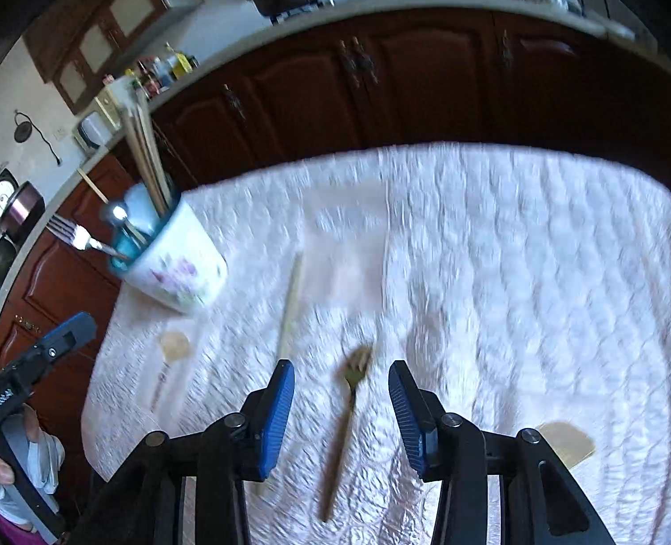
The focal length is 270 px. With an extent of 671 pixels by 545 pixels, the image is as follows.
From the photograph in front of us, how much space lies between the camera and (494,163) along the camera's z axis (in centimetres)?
22.6

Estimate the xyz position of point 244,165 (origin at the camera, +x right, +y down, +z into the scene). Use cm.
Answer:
(-34.9, -42.5, 97.4)

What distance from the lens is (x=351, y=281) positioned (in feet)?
0.828

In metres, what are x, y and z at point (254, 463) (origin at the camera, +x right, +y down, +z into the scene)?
(-0.023, 0.052, 0.060)

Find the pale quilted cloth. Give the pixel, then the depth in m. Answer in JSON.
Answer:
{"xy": [511, 272], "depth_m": 0.202}

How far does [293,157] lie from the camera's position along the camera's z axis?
0.919 meters

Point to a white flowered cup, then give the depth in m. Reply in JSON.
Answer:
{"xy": [177, 268], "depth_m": 0.247}

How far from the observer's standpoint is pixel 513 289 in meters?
0.195

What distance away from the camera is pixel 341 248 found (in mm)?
278

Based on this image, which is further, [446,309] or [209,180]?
[209,180]

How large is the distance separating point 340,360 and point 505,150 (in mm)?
265

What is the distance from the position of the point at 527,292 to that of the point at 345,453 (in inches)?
7.64

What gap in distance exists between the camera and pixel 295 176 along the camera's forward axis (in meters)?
0.309

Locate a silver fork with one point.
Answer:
[77,239]

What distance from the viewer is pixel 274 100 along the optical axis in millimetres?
735

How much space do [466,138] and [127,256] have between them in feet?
2.926

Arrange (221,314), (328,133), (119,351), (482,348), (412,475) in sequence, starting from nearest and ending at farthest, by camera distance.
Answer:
1. (412,475)
2. (482,348)
3. (221,314)
4. (119,351)
5. (328,133)

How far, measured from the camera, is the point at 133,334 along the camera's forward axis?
0.320 m

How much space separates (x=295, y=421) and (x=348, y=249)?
0.550ft

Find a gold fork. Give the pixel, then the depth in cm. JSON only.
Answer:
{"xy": [345, 414], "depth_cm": 18.2}

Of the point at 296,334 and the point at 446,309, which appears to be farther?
the point at 296,334
